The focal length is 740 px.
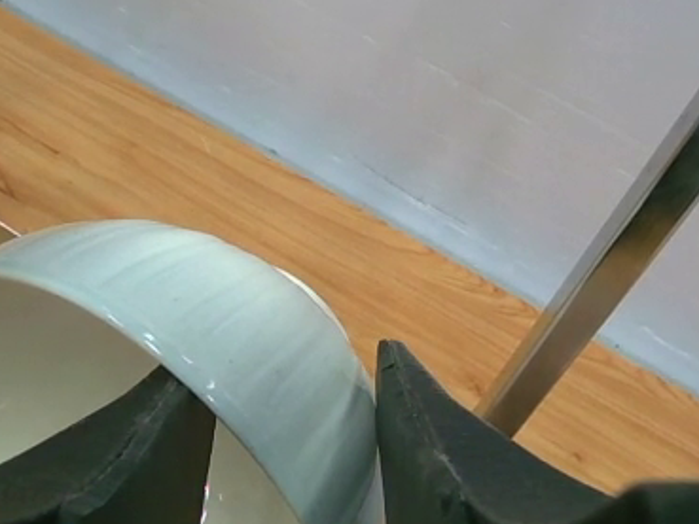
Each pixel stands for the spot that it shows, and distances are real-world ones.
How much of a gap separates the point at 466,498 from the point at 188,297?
0.078 m

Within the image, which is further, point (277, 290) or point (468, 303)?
point (468, 303)

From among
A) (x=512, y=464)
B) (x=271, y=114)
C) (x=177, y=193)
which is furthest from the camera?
(x=271, y=114)

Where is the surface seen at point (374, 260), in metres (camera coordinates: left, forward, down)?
(-0.014, 0.416, -0.001)

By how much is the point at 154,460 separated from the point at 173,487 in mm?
13

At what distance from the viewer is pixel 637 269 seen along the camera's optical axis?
15.8cm

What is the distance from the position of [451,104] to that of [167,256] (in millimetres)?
314

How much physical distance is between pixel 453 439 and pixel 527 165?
35.8cm

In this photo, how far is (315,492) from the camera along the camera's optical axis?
0.423 feet

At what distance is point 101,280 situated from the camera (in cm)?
13.2

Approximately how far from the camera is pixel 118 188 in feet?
1.260

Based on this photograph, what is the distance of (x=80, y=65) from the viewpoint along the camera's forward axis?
0.455 m

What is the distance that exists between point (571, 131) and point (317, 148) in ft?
0.520

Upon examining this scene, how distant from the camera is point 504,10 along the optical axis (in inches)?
15.36

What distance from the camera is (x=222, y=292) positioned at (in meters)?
0.141

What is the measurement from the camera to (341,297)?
384mm

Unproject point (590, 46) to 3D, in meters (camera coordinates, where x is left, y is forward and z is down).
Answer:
(-0.124, 0.383, -0.112)

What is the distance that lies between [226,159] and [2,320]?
28.3 cm

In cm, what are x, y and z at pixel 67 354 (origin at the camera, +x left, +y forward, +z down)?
(6.7, 17.4, 2.2)

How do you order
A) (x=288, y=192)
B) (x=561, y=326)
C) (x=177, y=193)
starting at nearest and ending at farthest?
(x=561, y=326)
(x=177, y=193)
(x=288, y=192)

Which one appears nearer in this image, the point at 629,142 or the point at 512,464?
the point at 512,464

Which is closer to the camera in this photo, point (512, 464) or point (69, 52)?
point (512, 464)

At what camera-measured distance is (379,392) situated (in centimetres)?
12.9
